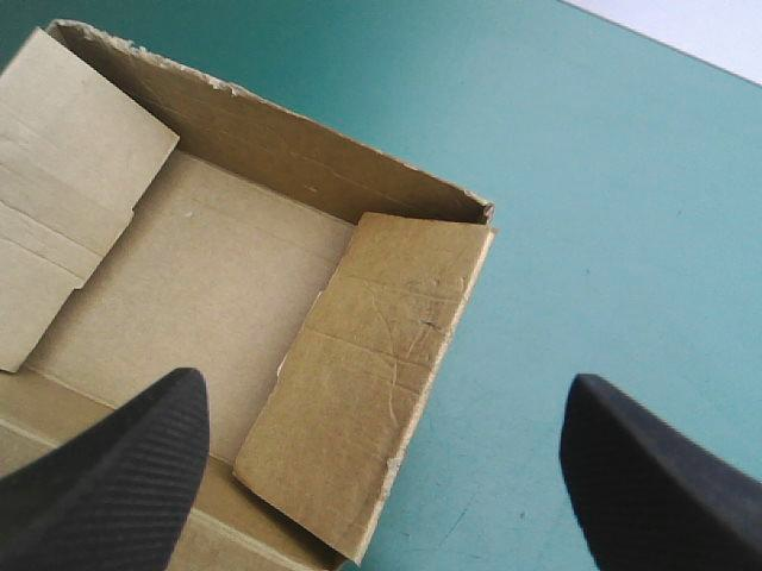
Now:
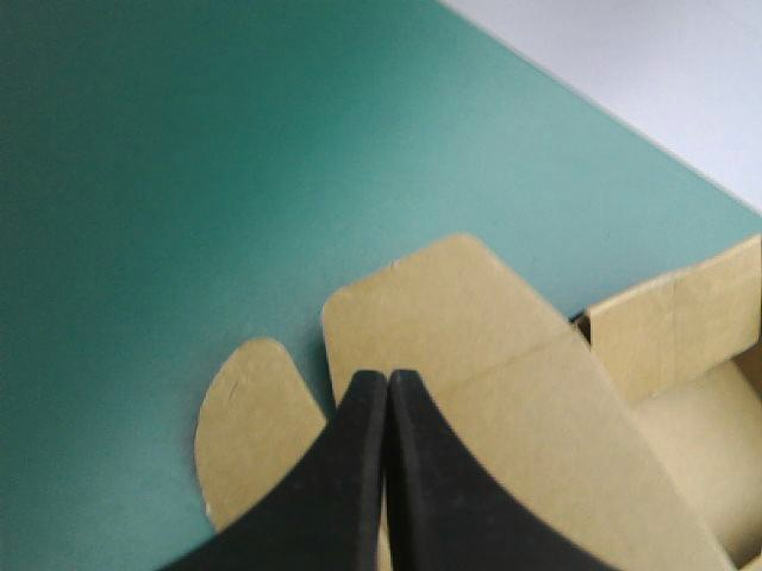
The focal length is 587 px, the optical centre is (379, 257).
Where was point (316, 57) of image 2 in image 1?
[276, 70]
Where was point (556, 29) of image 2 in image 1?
out of view
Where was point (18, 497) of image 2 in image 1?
out of view
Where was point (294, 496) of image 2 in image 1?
on the gripper
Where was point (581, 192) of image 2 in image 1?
[639, 168]
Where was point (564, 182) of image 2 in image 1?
[615, 160]
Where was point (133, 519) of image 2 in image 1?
out of view
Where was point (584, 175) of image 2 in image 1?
[639, 144]
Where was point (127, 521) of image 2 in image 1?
out of view
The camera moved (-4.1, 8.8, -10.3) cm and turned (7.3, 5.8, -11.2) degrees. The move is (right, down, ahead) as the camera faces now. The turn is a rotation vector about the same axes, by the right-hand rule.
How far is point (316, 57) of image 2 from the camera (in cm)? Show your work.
Same point in image 1: (276, 70)
Lens distortion: small
With the camera's turn undone = (276, 70) rotated by (-7.3, -5.8, 11.2) degrees = (249, 125)
Disparity in y = 125 - 57 = 68 px
Pixels from centre = 125 - 257 = -132 px
Depth = (focal length · move down - pixels from centre · move ahead) / disparity = (587 · 8.8 - (-132) · (-10.3)) / 68 = (5165.6 - 1359.6) / 68 = 3806 / 68 = 56.0 cm
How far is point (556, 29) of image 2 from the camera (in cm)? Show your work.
Same point in image 1: out of view, so can't triangulate
Estimated depth ≈ 65.8 cm
